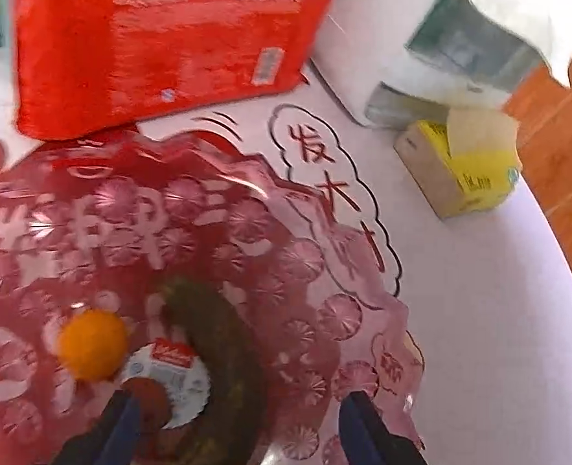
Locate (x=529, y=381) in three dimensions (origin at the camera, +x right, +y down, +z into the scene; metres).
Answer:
(0.272, 0.146, 0.355)

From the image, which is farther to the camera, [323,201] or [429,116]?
[429,116]

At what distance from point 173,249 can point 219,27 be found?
178 millimetres

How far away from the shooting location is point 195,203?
0.819ft

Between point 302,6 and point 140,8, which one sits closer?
point 140,8

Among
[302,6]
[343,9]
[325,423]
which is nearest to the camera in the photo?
[325,423]

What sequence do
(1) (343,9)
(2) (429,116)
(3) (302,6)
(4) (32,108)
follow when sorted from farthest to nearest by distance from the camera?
(2) (429,116) → (1) (343,9) → (3) (302,6) → (4) (32,108)

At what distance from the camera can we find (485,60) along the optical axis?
15.35 inches

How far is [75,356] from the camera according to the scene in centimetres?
17.9

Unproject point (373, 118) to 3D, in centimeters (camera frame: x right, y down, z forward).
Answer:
(9.9, -12.9, 43.0)

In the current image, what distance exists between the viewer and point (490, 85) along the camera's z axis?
16.09 inches

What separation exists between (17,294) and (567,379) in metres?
0.573

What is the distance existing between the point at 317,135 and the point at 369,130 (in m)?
0.077

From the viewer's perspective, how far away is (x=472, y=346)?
34.1 centimetres

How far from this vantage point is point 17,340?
0.597 feet

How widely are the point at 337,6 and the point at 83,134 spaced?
0.941 feet

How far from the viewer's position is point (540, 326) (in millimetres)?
407

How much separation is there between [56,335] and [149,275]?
0.073m

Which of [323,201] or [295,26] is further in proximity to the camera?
[295,26]

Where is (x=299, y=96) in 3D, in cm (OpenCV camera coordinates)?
(1.8, -15.1, 42.6)

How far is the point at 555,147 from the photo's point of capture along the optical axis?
4.958 ft

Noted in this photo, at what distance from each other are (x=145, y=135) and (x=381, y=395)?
0.271 metres

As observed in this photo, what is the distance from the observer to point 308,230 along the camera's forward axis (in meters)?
0.256
